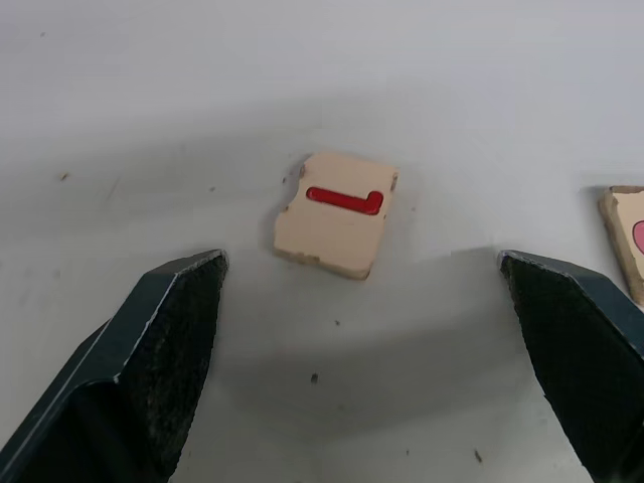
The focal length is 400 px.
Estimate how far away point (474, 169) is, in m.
0.120
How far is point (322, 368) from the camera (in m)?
0.092
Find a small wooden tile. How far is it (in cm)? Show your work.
Location: (332, 225)
Endpoints: (293, 199), (383, 226)
Apparent span = sqrt((383 - 293)^2 + (226 - 199)^2) = 94 px
Actual span ≈ 2.6 cm
Distance from the camera = focal length * actual span / apparent span = 400 * 2.6 / 94 = 11.1 cm
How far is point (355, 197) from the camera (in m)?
0.112
